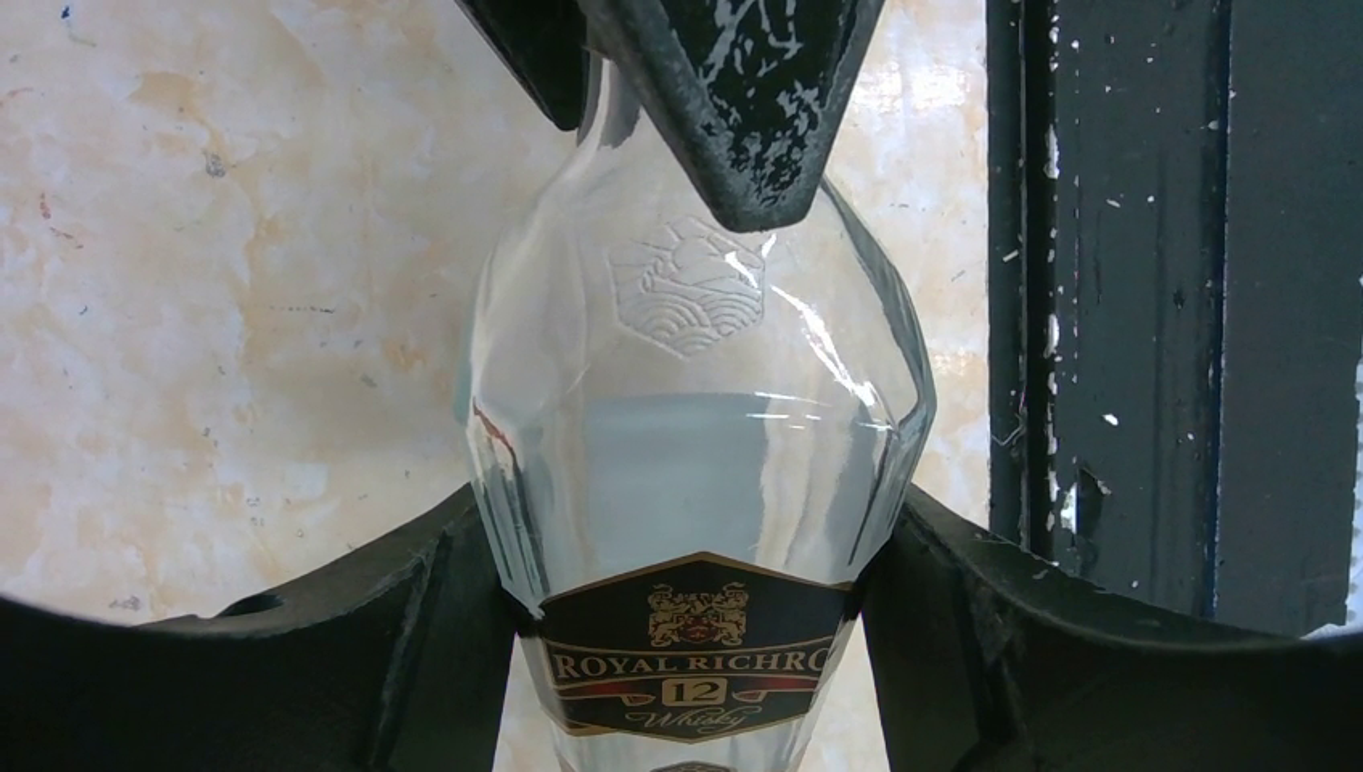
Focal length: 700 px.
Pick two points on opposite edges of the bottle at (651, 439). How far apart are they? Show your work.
Physical span: about 6.8 cm
Opposite edges: (465, 366), (888, 533)
Span in the image = sqrt((888 - 465)^2 + (533 - 366)^2) = 455 px
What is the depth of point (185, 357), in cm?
23.4
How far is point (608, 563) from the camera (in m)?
0.100
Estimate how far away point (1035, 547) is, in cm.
26.1
